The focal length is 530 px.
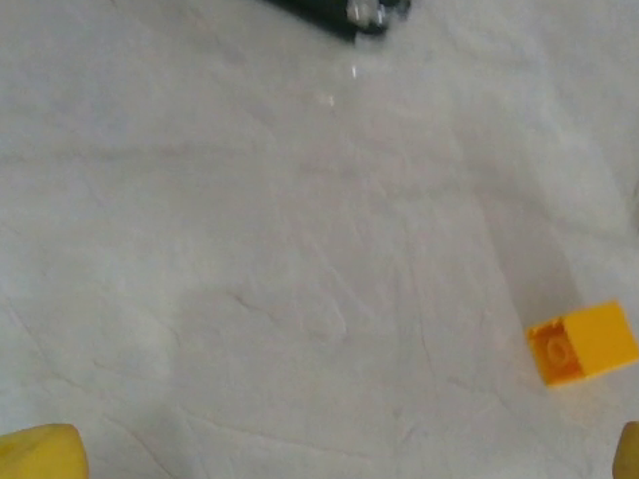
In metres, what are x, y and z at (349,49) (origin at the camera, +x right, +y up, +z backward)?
(0.018, 0.116, -0.324)

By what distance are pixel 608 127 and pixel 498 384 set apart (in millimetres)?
213

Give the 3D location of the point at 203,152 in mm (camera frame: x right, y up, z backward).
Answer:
(-58, 44, -270)

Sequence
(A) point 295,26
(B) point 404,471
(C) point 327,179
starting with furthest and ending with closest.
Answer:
(A) point 295,26 → (C) point 327,179 → (B) point 404,471

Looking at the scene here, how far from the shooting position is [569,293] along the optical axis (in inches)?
11.55

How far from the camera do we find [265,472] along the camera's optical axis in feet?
0.712

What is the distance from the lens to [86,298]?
227mm

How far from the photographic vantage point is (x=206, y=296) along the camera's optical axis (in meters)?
0.241

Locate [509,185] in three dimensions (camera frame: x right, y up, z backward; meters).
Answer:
(0.115, 0.033, -0.315)

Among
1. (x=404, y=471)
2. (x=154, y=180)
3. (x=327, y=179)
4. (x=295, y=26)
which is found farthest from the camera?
(x=295, y=26)

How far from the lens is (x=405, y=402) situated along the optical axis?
0.244 m

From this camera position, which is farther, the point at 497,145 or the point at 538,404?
the point at 497,145

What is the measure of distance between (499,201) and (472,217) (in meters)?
0.024

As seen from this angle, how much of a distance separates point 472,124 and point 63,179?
9.10 inches

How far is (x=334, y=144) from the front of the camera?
0.293 m

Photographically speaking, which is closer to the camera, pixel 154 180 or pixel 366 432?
pixel 366 432

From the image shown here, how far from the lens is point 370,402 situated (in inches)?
9.45

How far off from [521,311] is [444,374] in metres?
0.061

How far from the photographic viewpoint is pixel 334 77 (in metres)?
0.312

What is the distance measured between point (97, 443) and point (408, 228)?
6.96 inches

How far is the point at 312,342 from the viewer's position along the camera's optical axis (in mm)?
245

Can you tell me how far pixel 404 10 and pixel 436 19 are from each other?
0.051 meters
